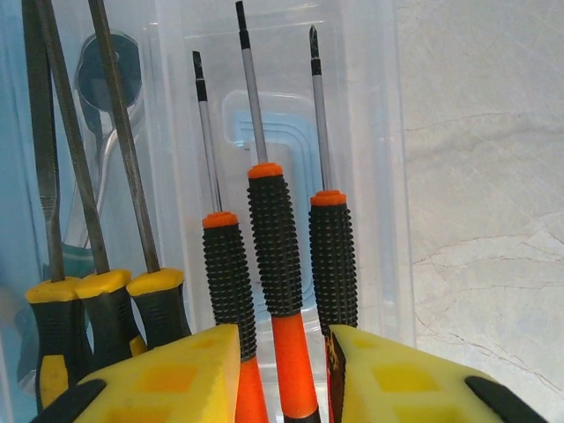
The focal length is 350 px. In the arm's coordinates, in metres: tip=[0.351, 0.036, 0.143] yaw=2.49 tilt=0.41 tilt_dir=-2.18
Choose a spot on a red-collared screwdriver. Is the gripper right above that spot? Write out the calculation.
Red-collared screwdriver: pixel (273, 224)
Spot straight below the gripper: (284, 326)
Gap right in the picture ~ -0.002 m
Gap up in the picture ~ 0.031 m
Picture right, in the arm's axes = (cos(yaw), sin(yaw)) = (cos(2.49), sin(2.49)) = (-0.795, 0.606)
Picture up, in the arm's axes = (-sin(yaw), cos(yaw)) = (-0.606, -0.795)
Move = gap right * picture right + gap up * picture up = -0.002 * (-0.795, 0.606) + 0.031 * (-0.606, -0.795) = (-0.017, -0.026) m
Target = tip + move = (0.351, 0.036) + (-0.017, -0.026) = (0.334, 0.010) m
Length of the move = sqrt((-0.017)**2 + (-0.026)**2) = 0.031 m
Lined up (within 0.02 m)? 0.031 >= 0.02, so no
